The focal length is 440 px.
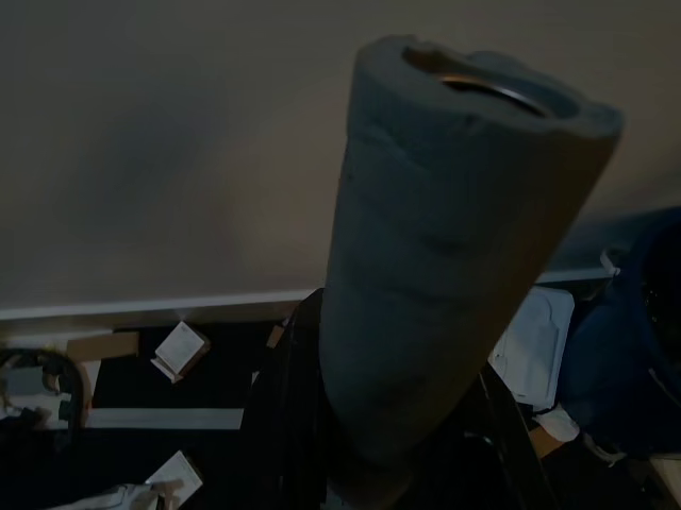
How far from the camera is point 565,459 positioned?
58.7cm

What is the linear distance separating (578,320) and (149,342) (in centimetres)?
64.6

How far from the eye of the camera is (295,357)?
7.0cm

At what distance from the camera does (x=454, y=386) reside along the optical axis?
60 millimetres

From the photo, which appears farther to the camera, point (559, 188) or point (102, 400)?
point (102, 400)

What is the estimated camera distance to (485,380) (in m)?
0.071

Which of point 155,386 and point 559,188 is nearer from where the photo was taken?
point 559,188

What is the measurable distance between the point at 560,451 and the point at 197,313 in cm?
56.8

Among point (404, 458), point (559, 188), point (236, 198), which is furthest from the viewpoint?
point (236, 198)

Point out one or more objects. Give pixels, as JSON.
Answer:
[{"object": "thick grey foam-covered broom handle", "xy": [447, 243]}]

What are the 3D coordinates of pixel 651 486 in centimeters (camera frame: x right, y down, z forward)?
(39.5, 29.7, 55.4)

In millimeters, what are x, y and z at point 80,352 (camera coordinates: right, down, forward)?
(-430, 160, 708)

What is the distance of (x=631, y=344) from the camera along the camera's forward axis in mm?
424

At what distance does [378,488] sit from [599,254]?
58.7 centimetres

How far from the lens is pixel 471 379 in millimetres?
63

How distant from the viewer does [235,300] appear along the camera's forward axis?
2.179ft

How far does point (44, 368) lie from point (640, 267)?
830mm

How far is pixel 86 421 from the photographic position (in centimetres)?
66.6
